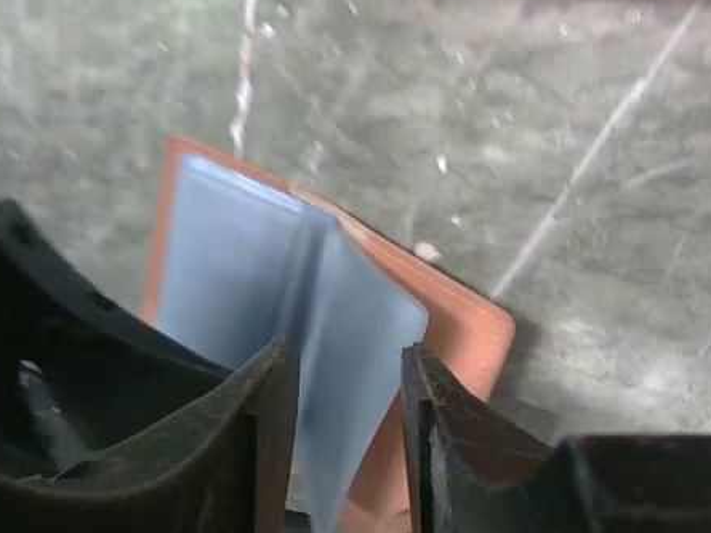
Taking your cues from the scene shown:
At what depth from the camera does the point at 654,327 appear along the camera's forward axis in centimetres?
17.0

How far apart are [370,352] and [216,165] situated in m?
0.095

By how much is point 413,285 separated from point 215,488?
0.446ft

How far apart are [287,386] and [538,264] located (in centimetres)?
8.7

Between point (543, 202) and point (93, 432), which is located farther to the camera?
point (93, 432)

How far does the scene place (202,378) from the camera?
0.694 ft

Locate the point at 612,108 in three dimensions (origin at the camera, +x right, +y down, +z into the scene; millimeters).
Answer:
(69, -42, 166)

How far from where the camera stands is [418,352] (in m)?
0.136

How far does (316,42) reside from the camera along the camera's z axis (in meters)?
0.212

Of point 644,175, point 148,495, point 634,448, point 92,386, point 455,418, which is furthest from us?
point 92,386

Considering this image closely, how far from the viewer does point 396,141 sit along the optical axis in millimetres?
203

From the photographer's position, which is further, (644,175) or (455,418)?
(644,175)

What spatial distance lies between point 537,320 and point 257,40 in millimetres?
137

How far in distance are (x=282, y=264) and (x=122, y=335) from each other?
0.194 ft

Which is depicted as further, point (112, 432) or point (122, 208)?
point (122, 208)

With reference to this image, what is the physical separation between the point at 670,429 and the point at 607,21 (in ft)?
0.369

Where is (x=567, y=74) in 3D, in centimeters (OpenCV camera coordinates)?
(5.8, -5.2, 17.1)

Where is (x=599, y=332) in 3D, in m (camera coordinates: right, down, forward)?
(0.070, 0.019, 0.178)

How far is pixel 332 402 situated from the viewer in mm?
214

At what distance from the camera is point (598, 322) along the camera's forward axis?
7.02 inches

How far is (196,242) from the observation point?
9.57 inches

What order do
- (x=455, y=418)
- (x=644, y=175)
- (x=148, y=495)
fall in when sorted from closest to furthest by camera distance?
1. (x=148, y=495)
2. (x=455, y=418)
3. (x=644, y=175)

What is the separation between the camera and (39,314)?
18.6cm
